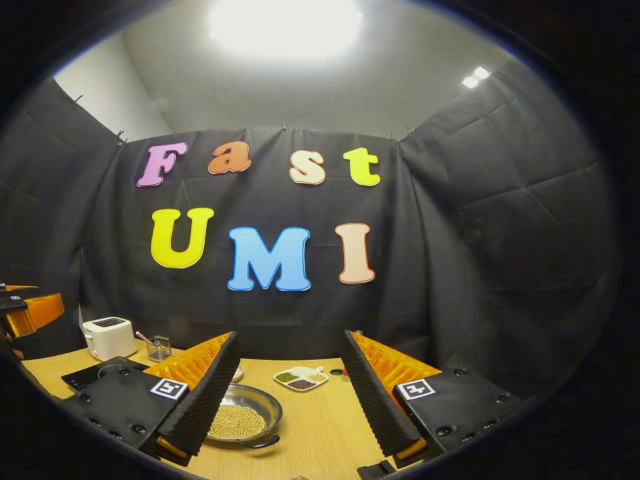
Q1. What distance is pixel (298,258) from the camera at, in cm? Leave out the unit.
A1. 93

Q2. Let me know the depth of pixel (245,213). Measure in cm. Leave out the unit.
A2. 94

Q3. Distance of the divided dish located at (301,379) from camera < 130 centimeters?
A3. Yes.

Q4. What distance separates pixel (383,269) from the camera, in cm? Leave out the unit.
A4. 98

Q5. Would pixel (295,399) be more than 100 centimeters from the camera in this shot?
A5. No.

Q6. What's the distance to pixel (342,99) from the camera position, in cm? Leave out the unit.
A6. 204

